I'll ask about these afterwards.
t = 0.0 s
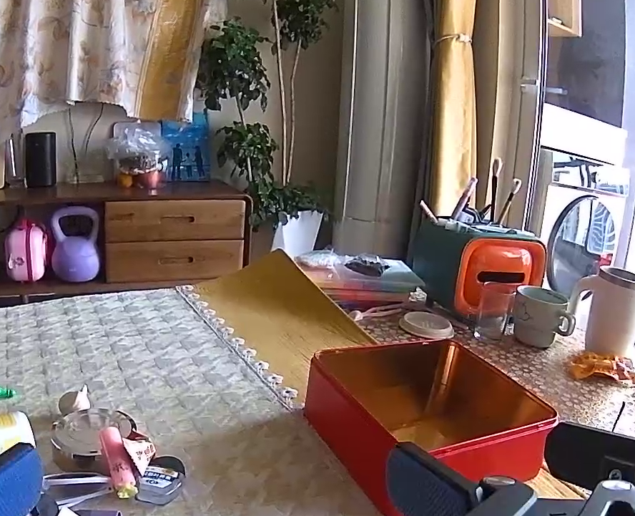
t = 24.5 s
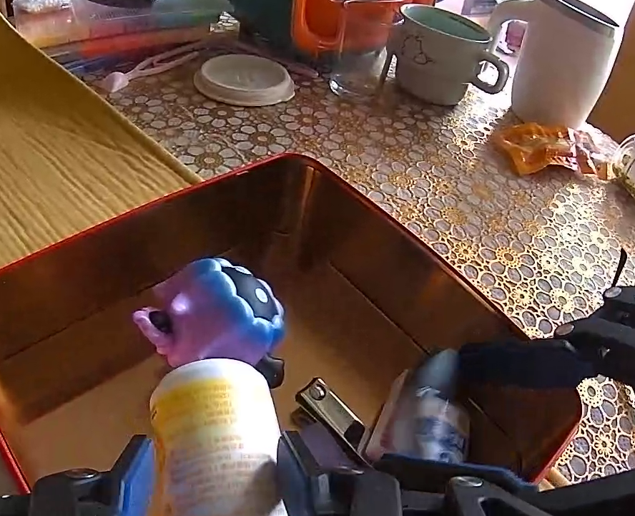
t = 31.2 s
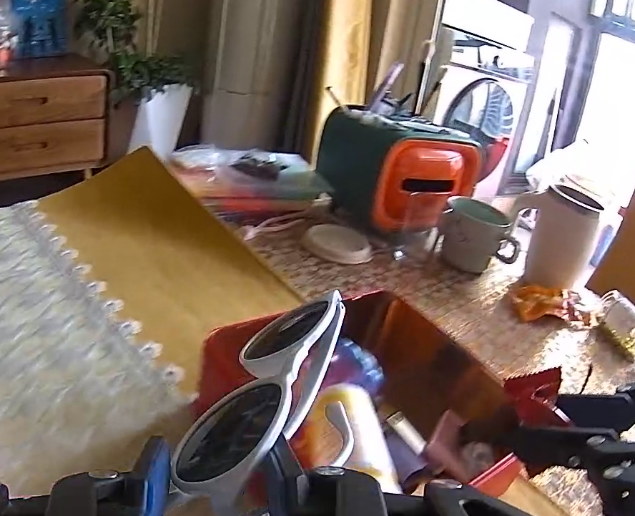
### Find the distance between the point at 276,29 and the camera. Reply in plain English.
The camera is 1.69 m from the point at 276,29.

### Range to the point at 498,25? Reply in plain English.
Somewhere near 1.97 m.

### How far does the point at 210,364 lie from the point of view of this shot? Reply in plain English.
Looks like 0.33 m.

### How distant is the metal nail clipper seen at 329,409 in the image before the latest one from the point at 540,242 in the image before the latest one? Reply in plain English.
Best guess: 0.23 m.

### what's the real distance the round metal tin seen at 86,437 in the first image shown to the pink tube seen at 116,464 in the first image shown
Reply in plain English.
About 0.05 m apart.

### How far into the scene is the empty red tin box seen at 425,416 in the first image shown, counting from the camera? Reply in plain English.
Close to 0.56 m.

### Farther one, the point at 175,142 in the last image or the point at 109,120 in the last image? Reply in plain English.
The point at 175,142 in the last image, it's more distant.

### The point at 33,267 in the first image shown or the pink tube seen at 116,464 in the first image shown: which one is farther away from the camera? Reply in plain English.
The point at 33,267 in the first image shown, I'd say.

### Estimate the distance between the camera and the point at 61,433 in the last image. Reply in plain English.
The camera is 0.31 m from the point at 61,433 in the last image.

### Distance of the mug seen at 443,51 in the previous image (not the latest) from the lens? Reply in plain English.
Close to 0.43 m.

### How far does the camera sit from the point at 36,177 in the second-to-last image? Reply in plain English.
Roughly 0.31 m.

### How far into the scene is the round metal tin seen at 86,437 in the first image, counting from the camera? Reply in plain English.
It's about 0.39 m away.

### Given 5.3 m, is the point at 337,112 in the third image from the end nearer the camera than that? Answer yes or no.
Yes

